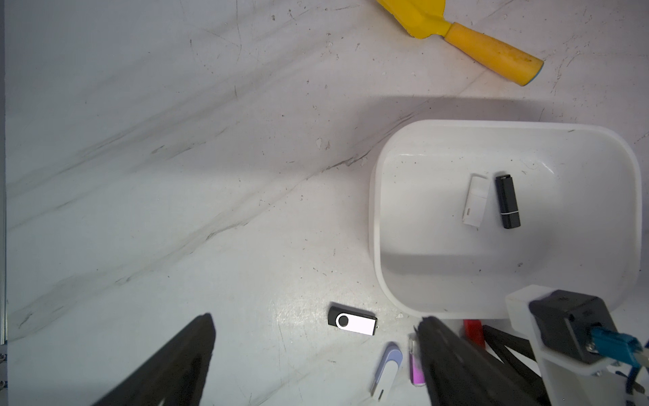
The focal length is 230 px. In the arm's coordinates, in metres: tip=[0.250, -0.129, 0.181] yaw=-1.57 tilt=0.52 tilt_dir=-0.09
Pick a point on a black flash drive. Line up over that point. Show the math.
Black flash drive: at (505, 192)
Spot straight below the gripper: (313, 255)
Offset right in the image ≈ 0.220 m
Offset up in the image ≈ 0.066 m
Image right, in the arm's axes = (cos(yaw), sin(yaw)) = (cos(-1.57), sin(-1.57)) = (0.001, -1.000)
Image up, in the arm's axes = (-sin(yaw), cos(yaw)) = (1.000, 0.001)
Move = offset right × image right + offset up × image up = 0.220 × (0.001, -1.000) + 0.066 × (1.000, 0.001) = (0.066, -0.220) m
Goal = tip + move = (0.250, -0.129) + (0.066, -0.220) = (0.316, -0.349) m
Length of the move = √(0.066² + (-0.220)²) = 0.230 m
Lined up to begin with (within 0.02 m)? 0.230 ≥ 0.02, so no
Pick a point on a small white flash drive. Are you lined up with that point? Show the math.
Small white flash drive: at (478, 188)
Spot straight below the gripper: (313, 255)
Offset right in the image ≈ 0.190 m
Offset up in the image ≈ 0.070 m
Image right, in the arm's axes = (cos(yaw), sin(yaw)) = (cos(-1.57), sin(-1.57)) = (0.001, -1.000)
Image up, in the arm's axes = (-sin(yaw), cos(yaw)) = (1.000, 0.001)
Move = offset right × image right + offset up × image up = 0.190 × (0.001, -1.000) + 0.070 × (1.000, 0.001) = (0.070, -0.190) m
Goal = tip + move = (0.250, -0.129) + (0.070, -0.190) = (0.320, -0.319) m
Length of the move = √(0.070² + (-0.190)²) = 0.202 m
Lined up (within 0.02 m)? 0.202 ≥ 0.02, so no
